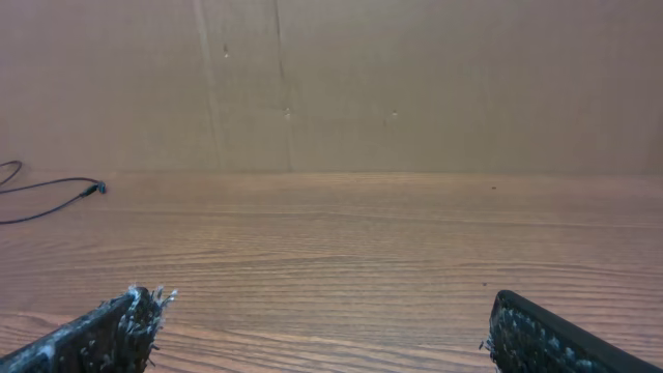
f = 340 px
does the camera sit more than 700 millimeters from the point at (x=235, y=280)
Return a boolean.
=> False
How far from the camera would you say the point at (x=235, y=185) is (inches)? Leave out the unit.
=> 24.2
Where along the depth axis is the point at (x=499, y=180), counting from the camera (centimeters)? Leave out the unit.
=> 57.2
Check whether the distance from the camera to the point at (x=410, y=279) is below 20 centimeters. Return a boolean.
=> False
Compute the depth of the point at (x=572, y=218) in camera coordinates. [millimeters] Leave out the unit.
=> 458
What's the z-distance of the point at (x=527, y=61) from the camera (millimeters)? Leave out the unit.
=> 521
